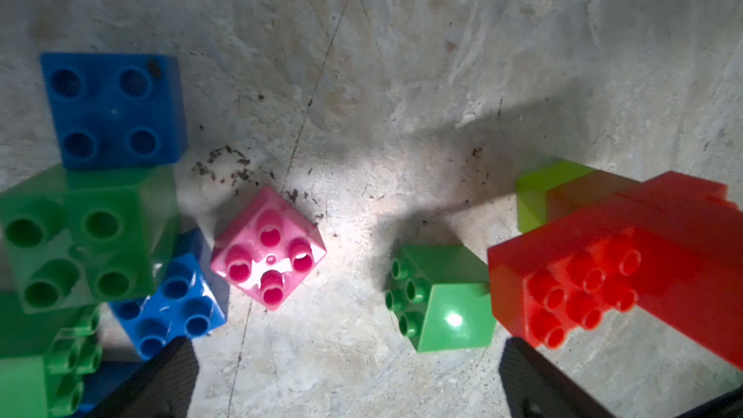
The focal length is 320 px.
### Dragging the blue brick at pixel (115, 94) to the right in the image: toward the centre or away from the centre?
Toward the centre.

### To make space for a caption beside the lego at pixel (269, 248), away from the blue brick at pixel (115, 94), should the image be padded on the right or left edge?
Right.

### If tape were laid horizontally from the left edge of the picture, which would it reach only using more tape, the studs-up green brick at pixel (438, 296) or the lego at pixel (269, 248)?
The studs-up green brick.

